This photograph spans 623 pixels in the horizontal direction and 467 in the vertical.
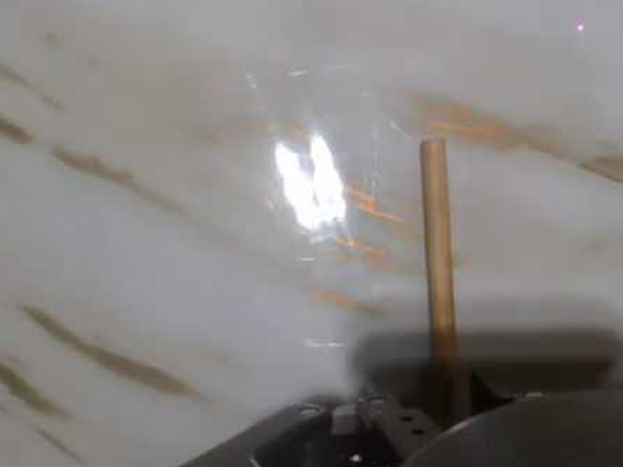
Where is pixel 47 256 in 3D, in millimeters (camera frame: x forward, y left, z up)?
(236, 96, -8)

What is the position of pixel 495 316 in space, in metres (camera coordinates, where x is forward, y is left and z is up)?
(0.224, -0.065, -0.029)

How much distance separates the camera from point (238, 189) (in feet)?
0.762

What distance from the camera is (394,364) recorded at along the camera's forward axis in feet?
0.739

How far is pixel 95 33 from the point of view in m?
0.239

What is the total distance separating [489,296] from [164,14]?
0.156 meters

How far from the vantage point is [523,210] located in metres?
0.225

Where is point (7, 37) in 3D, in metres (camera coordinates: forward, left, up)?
(0.241, 0.113, 0.073)

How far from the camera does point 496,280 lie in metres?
0.224

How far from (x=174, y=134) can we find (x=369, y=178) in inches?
2.87

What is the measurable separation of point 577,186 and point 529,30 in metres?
0.058

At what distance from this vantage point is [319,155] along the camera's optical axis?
9.09 inches

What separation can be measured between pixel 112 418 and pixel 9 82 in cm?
12.9

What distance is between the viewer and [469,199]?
226mm

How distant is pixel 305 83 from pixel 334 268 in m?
0.068

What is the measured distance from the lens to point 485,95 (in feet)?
0.748

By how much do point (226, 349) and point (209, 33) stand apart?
0.115 metres

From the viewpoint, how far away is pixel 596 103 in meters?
0.225
